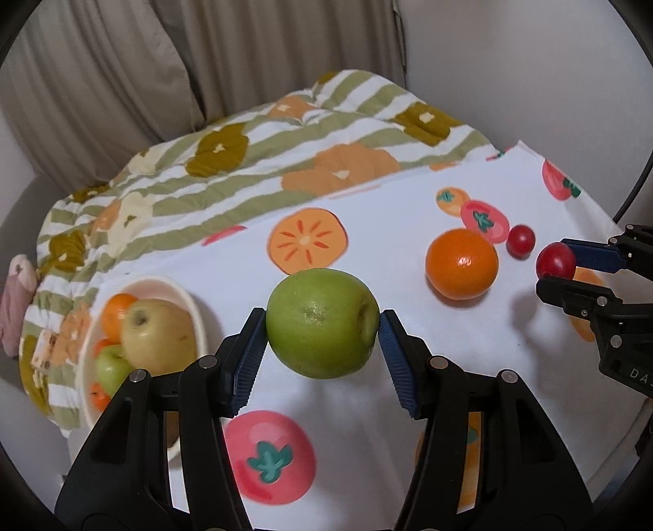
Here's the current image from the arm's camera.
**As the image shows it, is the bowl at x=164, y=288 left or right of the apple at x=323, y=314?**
Left

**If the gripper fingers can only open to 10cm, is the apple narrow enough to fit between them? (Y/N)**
Y

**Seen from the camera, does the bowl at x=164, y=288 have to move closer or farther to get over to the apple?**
Closer

